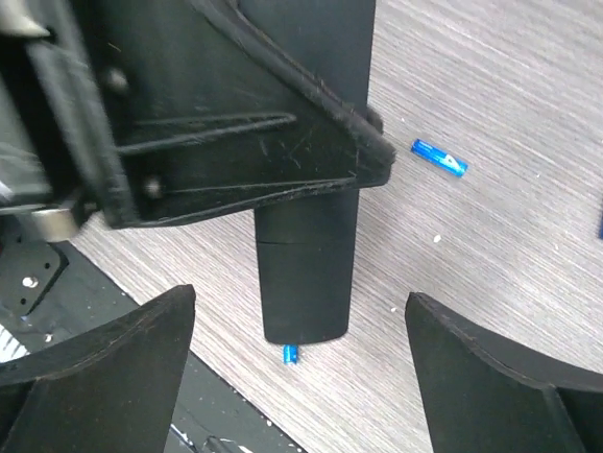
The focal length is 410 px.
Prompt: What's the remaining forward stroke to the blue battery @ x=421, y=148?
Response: The blue battery @ x=421, y=148 is 16.9 cm ahead.

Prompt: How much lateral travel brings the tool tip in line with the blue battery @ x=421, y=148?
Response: Something like 8.7 cm to the right.

